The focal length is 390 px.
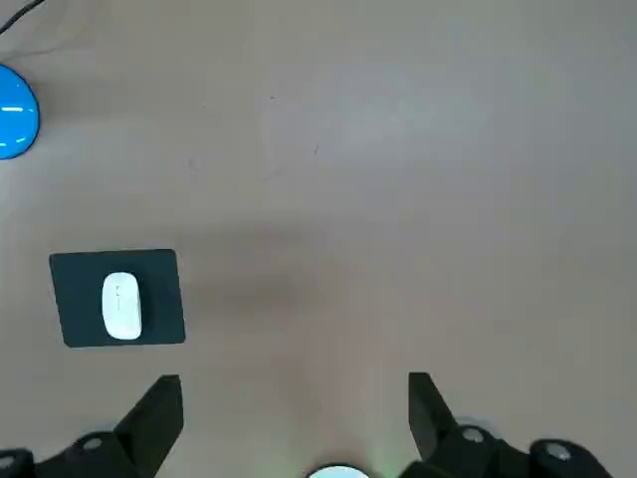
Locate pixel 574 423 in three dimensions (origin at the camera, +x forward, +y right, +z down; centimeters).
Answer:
(65.3, 43.5, 31.3)

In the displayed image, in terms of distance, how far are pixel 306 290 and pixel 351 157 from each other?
0.712 feet

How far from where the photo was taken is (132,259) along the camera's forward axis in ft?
1.959

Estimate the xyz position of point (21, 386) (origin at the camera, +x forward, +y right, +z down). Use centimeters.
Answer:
(64.7, -50.4, 24.7)

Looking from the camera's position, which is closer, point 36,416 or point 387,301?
point 387,301

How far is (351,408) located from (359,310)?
0.176 meters

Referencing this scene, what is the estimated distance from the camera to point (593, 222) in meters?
0.590

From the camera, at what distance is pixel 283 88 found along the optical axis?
559 mm

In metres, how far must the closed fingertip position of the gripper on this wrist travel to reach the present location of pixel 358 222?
0.450

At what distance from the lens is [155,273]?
60.1cm

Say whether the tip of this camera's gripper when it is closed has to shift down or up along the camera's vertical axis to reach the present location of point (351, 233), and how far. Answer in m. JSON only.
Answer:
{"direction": "up", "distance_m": 0.066}

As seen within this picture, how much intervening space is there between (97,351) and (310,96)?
0.533 metres

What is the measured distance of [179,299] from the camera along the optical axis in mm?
610

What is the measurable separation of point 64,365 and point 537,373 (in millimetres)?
790

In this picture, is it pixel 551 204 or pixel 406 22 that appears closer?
pixel 406 22

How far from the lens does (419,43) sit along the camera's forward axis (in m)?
0.547

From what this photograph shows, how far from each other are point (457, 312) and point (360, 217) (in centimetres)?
22.0

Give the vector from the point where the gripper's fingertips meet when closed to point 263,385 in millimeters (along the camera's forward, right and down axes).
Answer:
(488, -86, 188)

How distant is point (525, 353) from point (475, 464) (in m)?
0.639

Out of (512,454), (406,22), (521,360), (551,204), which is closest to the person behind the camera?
(512,454)

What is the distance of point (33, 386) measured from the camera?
646mm

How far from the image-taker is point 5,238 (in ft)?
1.975

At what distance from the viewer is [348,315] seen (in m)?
0.620

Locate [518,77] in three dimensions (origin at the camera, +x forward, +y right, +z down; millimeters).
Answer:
(554, 287, -237)

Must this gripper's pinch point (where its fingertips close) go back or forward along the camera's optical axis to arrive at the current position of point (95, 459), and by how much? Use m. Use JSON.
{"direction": "back", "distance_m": 0.066}

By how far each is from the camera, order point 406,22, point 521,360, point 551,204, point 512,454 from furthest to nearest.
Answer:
point 521,360 > point 551,204 > point 406,22 > point 512,454

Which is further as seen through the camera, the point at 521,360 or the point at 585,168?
the point at 521,360
